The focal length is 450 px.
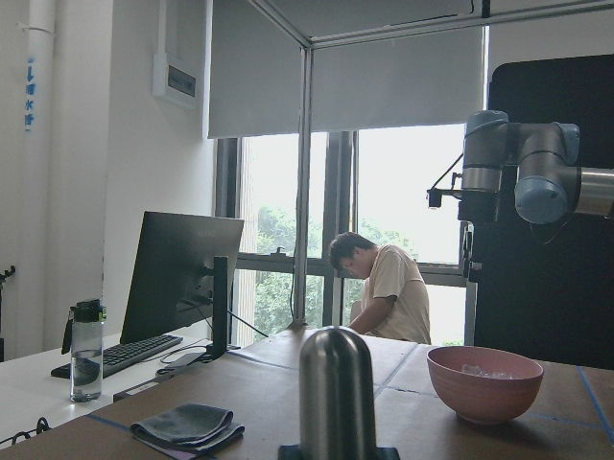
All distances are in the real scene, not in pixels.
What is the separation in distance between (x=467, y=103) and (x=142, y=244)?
1.993 metres

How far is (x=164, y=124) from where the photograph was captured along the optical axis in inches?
104.50

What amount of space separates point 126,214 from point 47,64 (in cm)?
87.1

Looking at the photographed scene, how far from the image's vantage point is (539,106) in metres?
2.132

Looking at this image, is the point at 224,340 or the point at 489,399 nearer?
the point at 489,399

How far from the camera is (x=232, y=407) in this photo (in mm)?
794

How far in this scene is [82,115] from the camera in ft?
7.589

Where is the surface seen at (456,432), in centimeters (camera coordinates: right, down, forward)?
(24.1, 32.5, 72.2)

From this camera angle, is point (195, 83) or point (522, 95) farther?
point (195, 83)

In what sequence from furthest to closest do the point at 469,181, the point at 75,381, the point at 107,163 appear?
the point at 107,163 → the point at 75,381 → the point at 469,181

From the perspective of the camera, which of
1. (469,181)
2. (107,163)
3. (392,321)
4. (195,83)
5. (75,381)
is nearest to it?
(469,181)

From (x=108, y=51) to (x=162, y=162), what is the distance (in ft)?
2.152

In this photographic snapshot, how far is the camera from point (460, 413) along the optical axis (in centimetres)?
75.6

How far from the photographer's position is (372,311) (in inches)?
84.14

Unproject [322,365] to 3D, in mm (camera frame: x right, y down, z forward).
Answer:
(5, 43, 143)

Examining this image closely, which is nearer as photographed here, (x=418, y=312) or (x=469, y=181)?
(x=469, y=181)

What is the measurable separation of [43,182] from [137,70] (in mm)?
781

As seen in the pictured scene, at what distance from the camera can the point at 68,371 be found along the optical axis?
1206mm

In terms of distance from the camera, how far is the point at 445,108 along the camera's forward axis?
8.033 ft

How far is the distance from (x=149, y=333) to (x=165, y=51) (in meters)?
2.020

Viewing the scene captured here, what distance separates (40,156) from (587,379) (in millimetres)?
2521

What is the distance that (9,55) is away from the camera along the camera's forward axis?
2380 millimetres

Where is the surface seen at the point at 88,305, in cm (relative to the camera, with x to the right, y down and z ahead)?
(-51.2, 17.0, 104.5)
